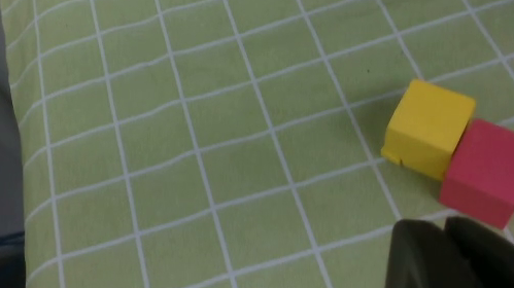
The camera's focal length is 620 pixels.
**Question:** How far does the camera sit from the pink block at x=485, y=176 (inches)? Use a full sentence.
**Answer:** The pink block at x=485, y=176 appears at a camera distance of 12.2 in.

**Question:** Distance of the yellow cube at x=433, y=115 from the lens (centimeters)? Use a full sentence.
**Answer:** Seen from the camera, the yellow cube at x=433, y=115 lies at a depth of 33.4 cm.

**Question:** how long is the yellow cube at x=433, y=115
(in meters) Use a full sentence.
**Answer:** The longest visible dimension of the yellow cube at x=433, y=115 is 0.048 m.

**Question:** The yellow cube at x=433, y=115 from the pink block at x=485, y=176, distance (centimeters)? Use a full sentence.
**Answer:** The estimated distance from the pink block at x=485, y=176 to the yellow cube at x=433, y=115 is 4.2 cm.

